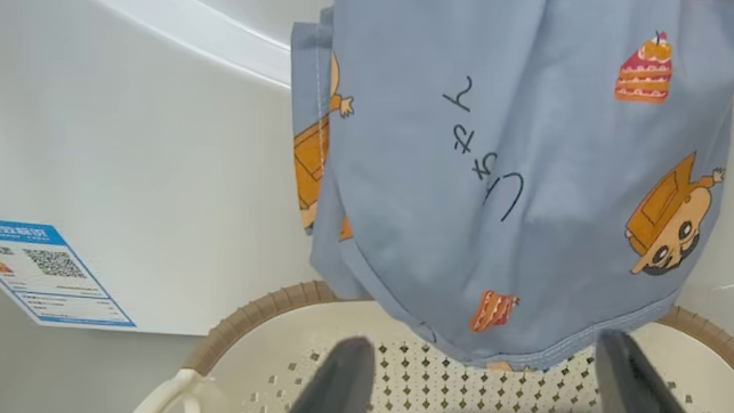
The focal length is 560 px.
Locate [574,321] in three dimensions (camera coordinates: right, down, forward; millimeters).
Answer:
(84, 47, 219)

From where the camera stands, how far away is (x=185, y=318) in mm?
397

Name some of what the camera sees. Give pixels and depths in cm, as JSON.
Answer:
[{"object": "small blue label sticker", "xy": [38, 269], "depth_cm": 37.1}]

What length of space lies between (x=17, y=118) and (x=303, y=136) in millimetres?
129

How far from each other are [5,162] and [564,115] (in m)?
0.26

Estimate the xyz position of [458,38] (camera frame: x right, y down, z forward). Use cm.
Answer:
(2.9, -5.4, 18.5)

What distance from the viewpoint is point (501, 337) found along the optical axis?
0.22 m

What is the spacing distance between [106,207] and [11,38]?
0.10 meters

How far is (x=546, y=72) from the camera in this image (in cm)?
17.9

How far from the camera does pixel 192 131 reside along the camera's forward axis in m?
0.27

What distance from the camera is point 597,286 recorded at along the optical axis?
0.687ft

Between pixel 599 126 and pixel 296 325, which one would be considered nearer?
pixel 599 126

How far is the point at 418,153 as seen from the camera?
196 millimetres

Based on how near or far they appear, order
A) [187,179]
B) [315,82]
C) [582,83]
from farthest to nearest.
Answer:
1. [187,179]
2. [315,82]
3. [582,83]

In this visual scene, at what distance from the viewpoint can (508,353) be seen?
0.22 m

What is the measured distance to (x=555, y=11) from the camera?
174 mm

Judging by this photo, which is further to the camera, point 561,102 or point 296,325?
point 296,325

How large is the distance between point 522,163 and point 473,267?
0.04 metres
